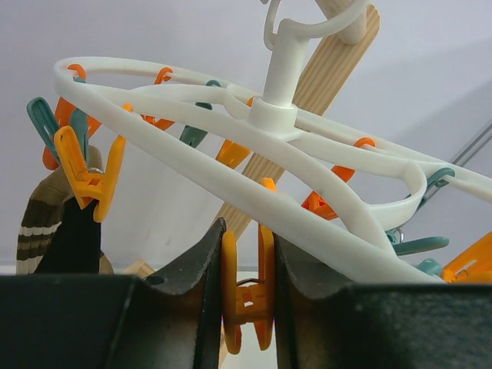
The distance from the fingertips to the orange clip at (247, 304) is 4.7 centimeters.
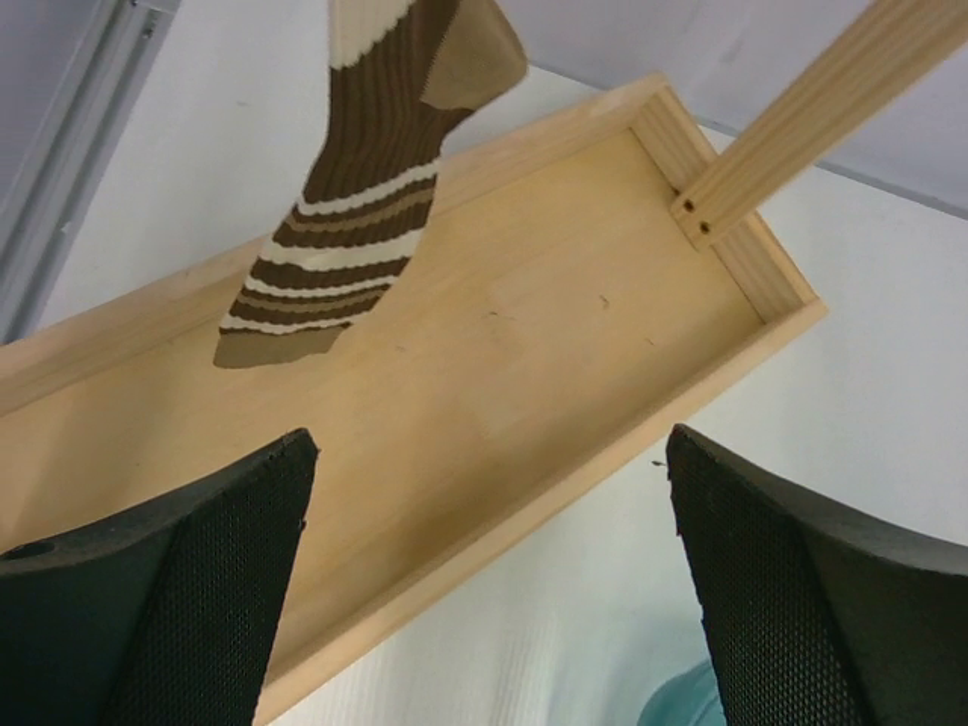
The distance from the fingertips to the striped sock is 11.5 centimeters.
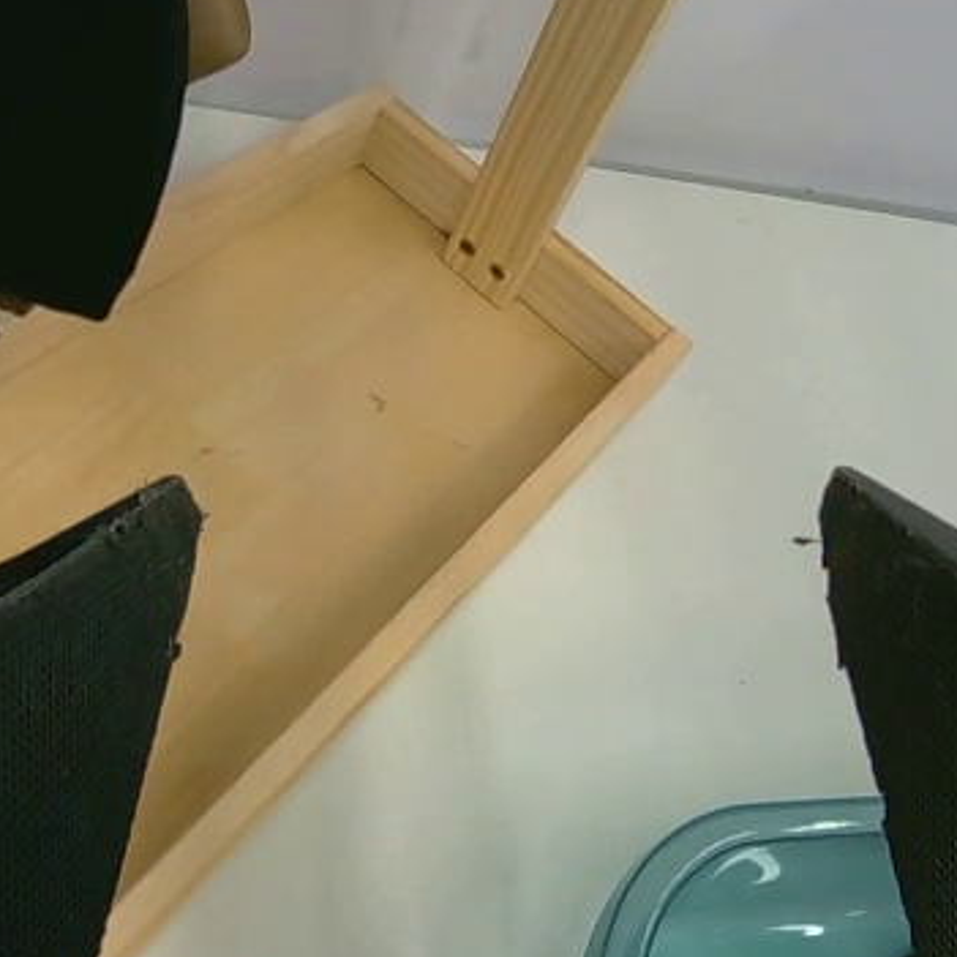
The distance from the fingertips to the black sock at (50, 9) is 18.9 centimeters.
